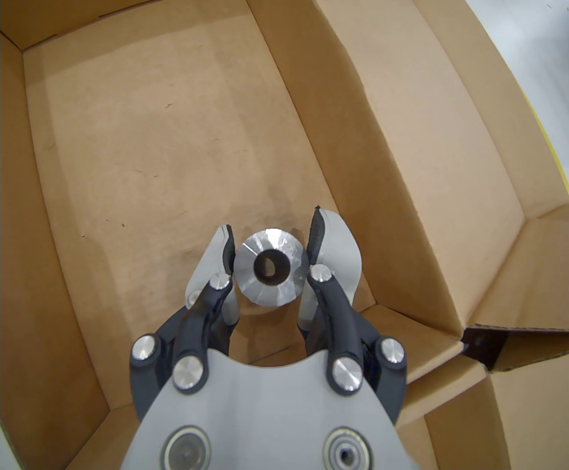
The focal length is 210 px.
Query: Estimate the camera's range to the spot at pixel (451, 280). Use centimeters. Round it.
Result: approximately 10cm
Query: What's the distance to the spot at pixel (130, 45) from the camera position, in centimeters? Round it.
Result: approximately 16cm
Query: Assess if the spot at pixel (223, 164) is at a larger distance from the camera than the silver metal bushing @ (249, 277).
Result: yes
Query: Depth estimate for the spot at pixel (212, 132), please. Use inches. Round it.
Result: approximately 6in
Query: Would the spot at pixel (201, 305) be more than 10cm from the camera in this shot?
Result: no
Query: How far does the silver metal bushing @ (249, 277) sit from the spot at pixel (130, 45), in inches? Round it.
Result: approximately 8in
